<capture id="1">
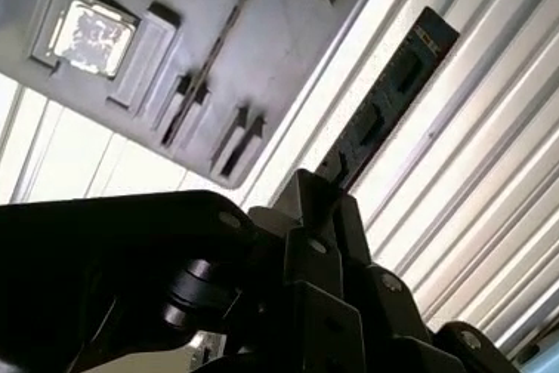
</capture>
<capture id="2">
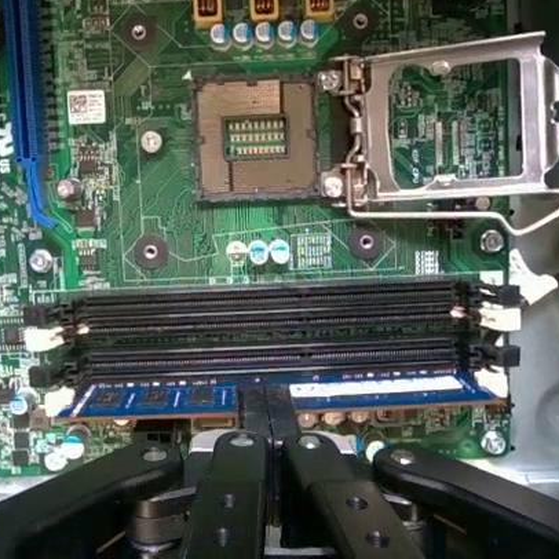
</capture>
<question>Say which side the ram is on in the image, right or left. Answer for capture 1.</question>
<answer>right</answer>
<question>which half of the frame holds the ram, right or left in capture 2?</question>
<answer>left</answer>
